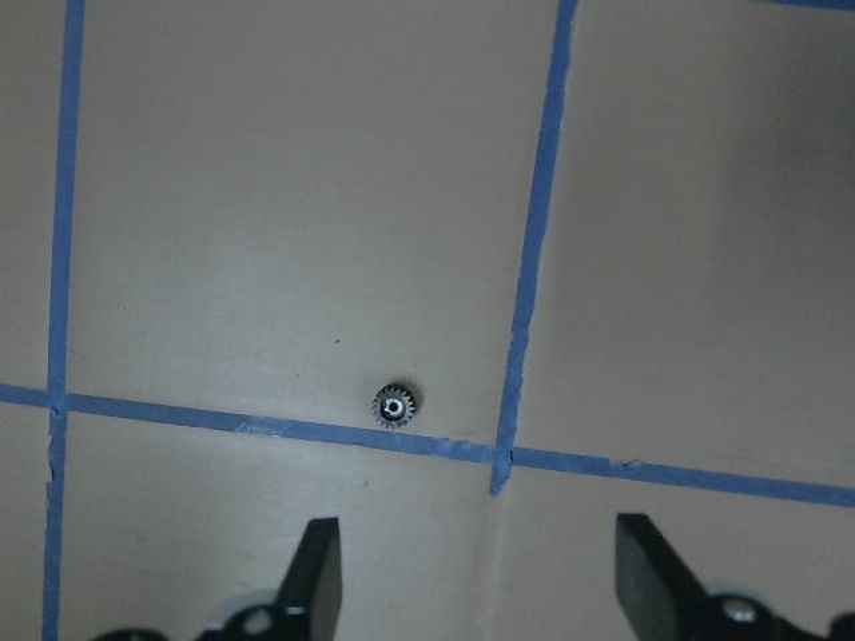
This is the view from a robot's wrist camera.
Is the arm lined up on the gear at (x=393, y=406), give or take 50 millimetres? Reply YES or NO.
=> YES.
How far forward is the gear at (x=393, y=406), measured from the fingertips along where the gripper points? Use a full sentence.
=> Looking down the gripper's axis, the fingertips are behind the gear at (x=393, y=406) by 16 centimetres.
